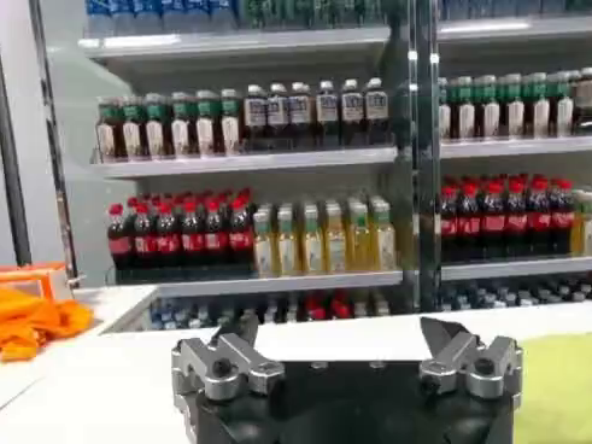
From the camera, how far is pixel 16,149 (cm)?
In camera coordinates, pixel 16,149 has a depth of 178.9 centimeters.
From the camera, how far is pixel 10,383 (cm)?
In camera coordinates, pixel 10,383 has a depth of 53.8 centimeters.
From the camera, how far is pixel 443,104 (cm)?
In camera coordinates, pixel 443,104 has a depth of 117.3 centimeters.
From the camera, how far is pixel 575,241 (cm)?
In camera coordinates, pixel 575,241 has a depth of 117.1 centimeters.
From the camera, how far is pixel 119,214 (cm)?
In camera coordinates, pixel 119,214 has a depth of 120.5 centimeters.
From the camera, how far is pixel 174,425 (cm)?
In camera coordinates, pixel 174,425 has a depth of 42.1 centimeters.
